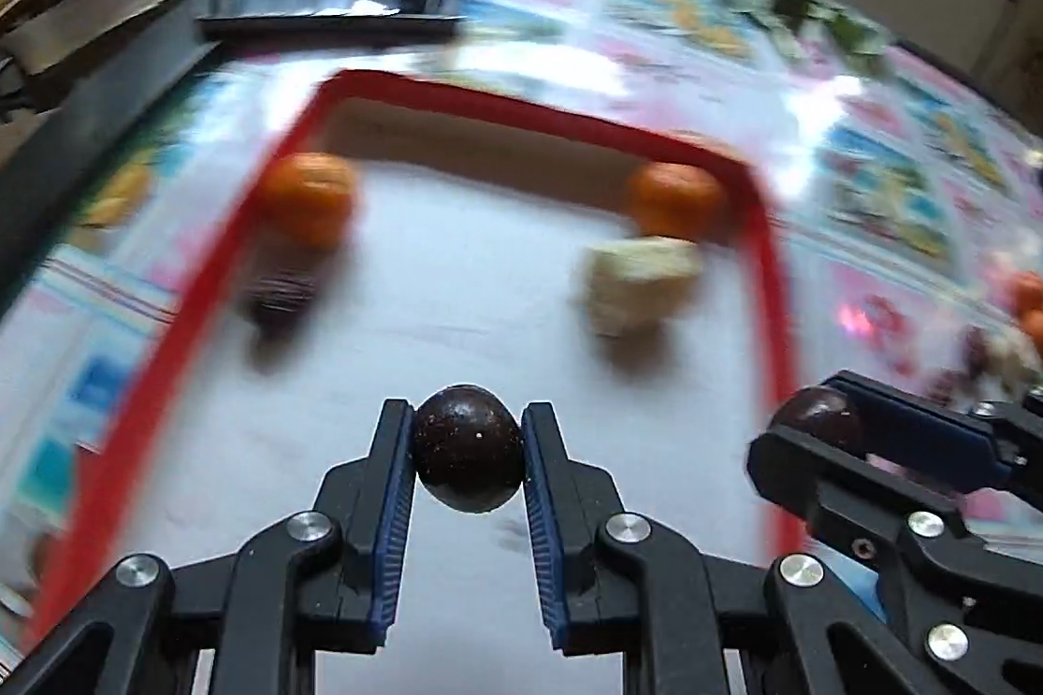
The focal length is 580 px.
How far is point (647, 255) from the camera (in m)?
0.198
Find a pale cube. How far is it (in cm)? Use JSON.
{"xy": [639, 282], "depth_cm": 19.1}
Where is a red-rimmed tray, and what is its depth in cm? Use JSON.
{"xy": [531, 111], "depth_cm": 24.5}
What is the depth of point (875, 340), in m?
0.225
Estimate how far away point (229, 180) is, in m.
0.240
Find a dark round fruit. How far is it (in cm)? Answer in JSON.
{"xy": [468, 446], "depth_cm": 10.7}
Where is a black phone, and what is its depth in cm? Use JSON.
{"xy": [330, 2], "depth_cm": 32.0}
